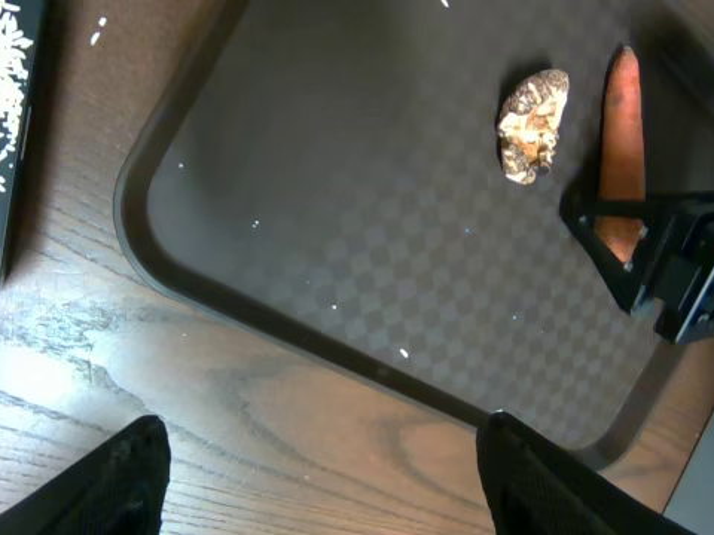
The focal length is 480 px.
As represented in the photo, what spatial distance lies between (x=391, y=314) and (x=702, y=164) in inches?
10.65

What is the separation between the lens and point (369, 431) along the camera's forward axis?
12.25 inches

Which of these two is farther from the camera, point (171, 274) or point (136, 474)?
point (171, 274)

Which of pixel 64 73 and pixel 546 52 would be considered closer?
pixel 64 73

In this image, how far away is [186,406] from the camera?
10.33 inches

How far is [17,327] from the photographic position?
222 millimetres

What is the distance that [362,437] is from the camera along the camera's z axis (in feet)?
1.018

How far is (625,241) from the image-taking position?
0.302 meters

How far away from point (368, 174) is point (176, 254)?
113 mm

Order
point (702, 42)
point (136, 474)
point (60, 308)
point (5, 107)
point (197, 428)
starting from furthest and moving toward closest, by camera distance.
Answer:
1. point (702, 42)
2. point (197, 428)
3. point (60, 308)
4. point (5, 107)
5. point (136, 474)

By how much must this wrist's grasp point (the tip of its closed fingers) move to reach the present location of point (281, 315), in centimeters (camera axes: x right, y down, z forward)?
(-3.6, -0.7, 17.7)

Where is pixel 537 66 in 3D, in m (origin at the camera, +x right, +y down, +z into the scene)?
(0.110, -0.123, 0.302)

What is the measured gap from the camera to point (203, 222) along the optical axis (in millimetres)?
246

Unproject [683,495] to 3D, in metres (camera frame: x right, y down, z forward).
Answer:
(0.283, 0.199, 0.436)

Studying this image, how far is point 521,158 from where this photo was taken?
29.4 centimetres

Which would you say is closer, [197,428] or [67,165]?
[67,165]

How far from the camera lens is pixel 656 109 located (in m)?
0.347

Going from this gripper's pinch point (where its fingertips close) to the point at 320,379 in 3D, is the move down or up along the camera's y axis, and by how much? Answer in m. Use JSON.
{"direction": "down", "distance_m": 0.034}

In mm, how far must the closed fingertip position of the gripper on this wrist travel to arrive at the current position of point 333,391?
205

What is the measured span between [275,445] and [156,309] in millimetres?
110

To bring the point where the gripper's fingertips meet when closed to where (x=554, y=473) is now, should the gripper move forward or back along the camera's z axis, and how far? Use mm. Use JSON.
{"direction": "back", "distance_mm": 24}

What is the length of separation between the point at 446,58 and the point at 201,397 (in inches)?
9.32

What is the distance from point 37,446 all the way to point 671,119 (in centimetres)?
45.0

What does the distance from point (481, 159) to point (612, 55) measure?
4.62 inches

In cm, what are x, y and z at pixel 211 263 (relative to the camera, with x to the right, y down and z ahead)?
(-7.7, -0.2, 25.1)

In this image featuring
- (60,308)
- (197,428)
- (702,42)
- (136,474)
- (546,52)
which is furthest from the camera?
(702,42)

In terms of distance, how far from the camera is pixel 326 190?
10.50 inches
